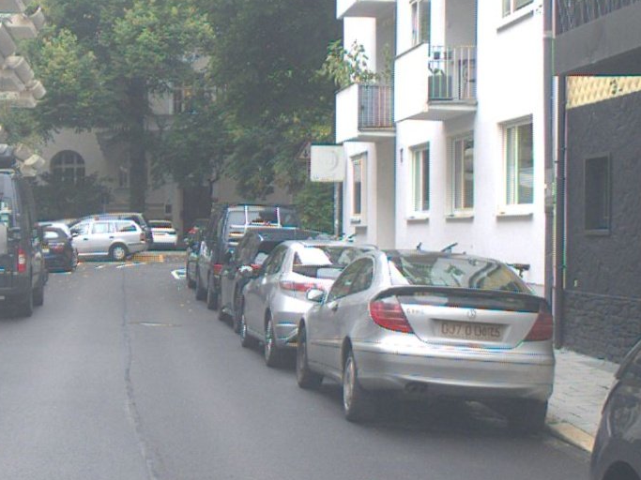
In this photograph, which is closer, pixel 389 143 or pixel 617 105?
pixel 617 105

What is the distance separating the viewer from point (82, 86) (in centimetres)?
6830

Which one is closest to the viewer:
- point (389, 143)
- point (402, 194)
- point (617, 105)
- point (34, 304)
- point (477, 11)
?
point (617, 105)

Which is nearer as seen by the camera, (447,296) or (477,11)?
(447,296)

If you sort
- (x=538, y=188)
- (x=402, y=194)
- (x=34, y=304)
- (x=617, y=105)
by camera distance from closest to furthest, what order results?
1. (x=617, y=105)
2. (x=538, y=188)
3. (x=34, y=304)
4. (x=402, y=194)

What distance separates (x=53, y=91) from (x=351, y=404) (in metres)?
56.8

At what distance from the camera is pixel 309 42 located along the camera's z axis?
45.5 m

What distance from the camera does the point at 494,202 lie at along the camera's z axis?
78.7 ft

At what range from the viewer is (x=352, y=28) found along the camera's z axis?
3719 cm

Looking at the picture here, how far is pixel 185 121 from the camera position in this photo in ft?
234

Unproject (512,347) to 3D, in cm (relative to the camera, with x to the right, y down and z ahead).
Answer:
(155, 83, 1260)

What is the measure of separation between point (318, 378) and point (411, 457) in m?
4.66

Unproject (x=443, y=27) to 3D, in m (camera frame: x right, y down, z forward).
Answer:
(2.17, -3.62, 27.39)

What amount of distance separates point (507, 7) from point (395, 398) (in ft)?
38.4

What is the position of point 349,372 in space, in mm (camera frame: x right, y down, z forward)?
(252, 1108, 13456)

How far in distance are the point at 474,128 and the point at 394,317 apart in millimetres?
12955

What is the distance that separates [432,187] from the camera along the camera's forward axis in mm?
28177

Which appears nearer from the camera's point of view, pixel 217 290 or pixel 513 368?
pixel 513 368

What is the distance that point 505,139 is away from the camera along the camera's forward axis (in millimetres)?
23590

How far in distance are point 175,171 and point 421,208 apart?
43.1m

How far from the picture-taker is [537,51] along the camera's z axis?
21.6 meters

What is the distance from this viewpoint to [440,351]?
12423 millimetres

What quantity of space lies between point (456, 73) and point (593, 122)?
320 inches
